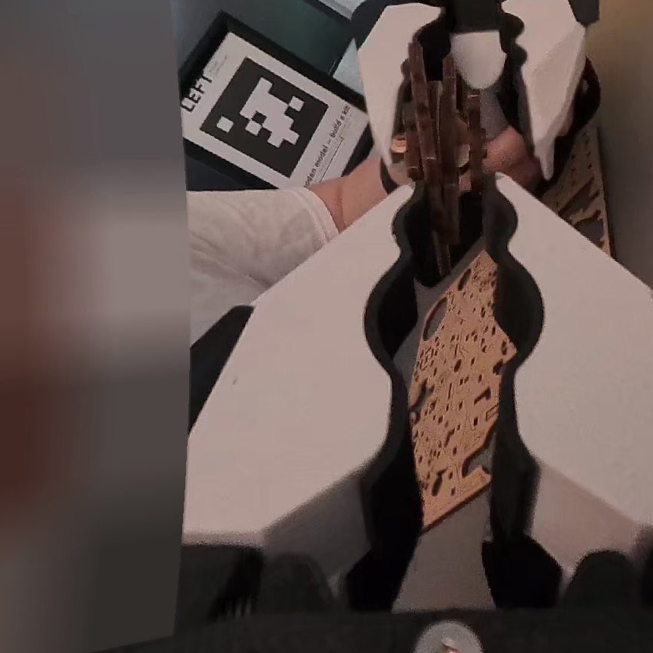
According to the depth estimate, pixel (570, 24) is 18.2 centimeters from the camera.
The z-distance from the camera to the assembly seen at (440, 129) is 13.4 centimeters.
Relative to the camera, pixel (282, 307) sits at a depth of 9.8 centimeters.
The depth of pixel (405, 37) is 20.4 centimeters.
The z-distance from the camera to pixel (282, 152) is 98.2 centimeters.
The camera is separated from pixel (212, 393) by 8.7 centimeters.
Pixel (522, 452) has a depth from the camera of 7.1 centimeters.
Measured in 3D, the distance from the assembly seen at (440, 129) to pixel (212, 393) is 8.2 centimeters.
